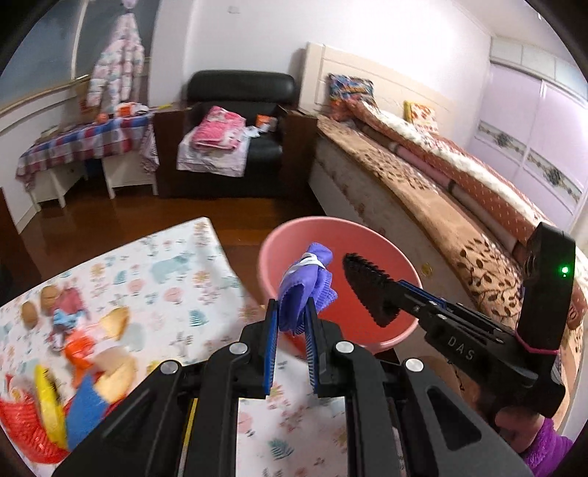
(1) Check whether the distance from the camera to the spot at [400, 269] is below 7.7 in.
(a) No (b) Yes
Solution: (a)
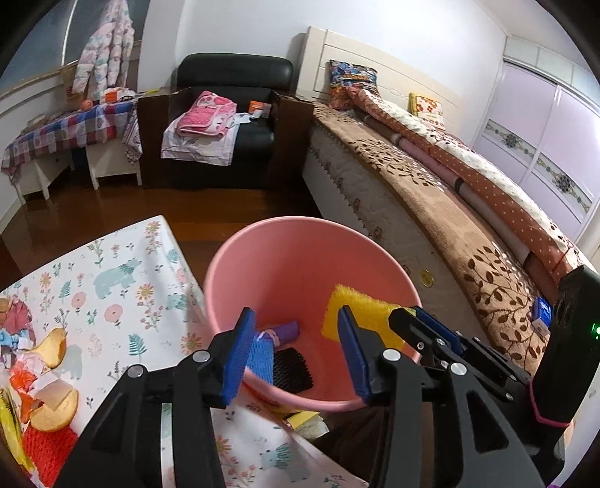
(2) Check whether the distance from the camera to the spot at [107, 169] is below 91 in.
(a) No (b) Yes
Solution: (b)
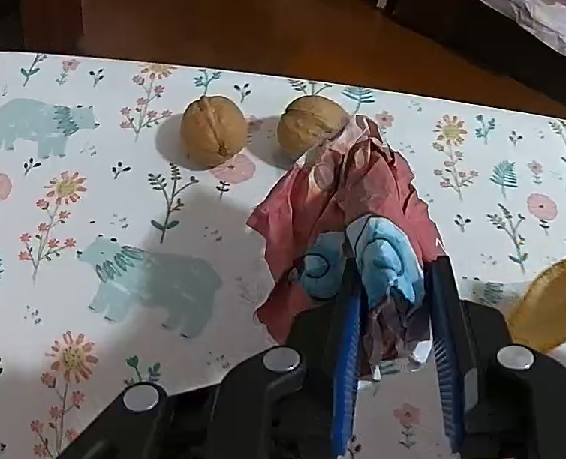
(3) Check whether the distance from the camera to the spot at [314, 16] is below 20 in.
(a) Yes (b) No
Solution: (b)
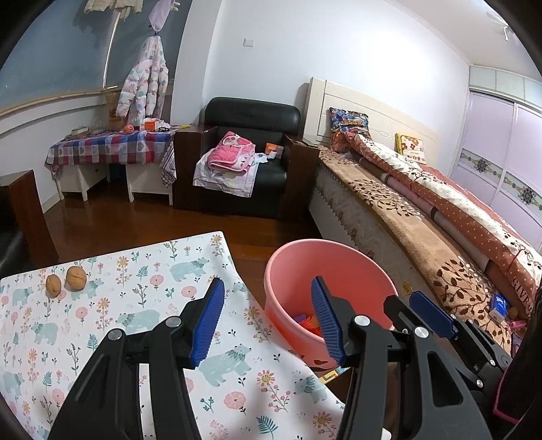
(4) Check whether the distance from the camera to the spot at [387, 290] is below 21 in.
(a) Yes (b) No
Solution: (a)
